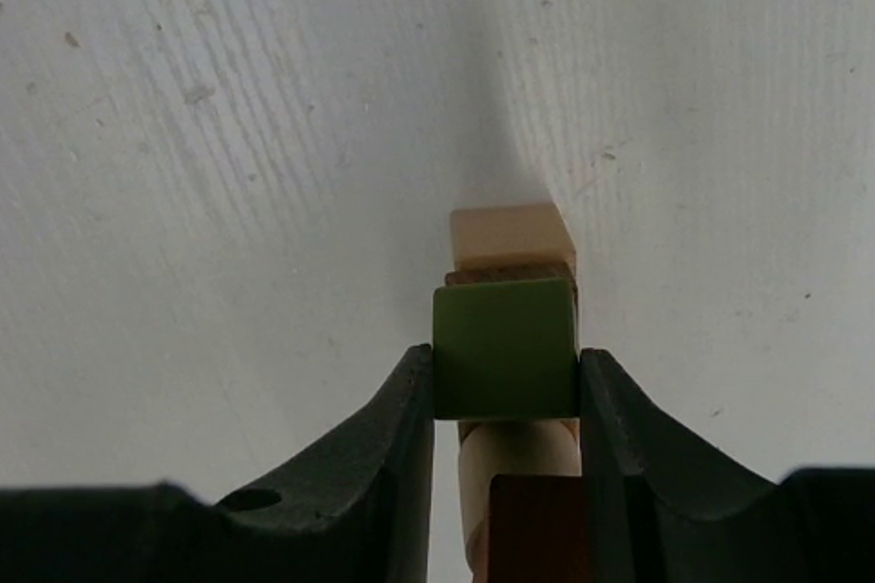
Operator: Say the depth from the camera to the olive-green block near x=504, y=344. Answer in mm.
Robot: 142 mm
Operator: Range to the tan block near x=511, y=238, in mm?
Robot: 182 mm
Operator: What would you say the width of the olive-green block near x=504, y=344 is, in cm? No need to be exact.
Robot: 3 cm
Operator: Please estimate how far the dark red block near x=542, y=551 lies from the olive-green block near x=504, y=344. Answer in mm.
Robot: 39 mm
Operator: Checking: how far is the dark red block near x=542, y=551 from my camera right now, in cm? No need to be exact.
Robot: 13 cm
